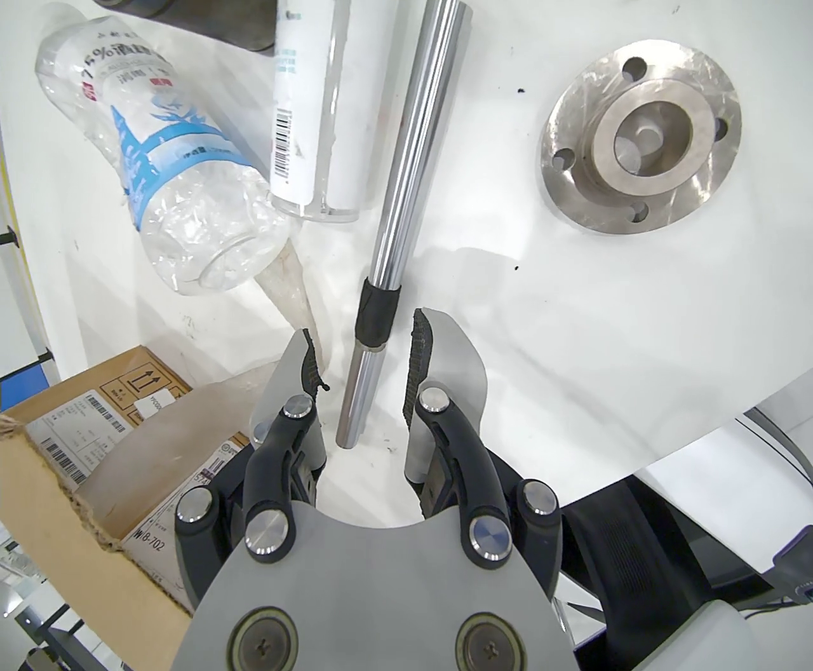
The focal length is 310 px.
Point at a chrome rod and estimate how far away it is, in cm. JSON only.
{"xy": [407, 146], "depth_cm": 11.7}
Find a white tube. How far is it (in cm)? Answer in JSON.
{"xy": [319, 107], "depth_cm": 10.3}
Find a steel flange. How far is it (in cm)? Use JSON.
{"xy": [641, 137], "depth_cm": 9.4}
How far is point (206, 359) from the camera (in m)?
0.263
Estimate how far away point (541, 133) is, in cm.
10.6
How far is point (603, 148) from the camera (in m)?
0.098
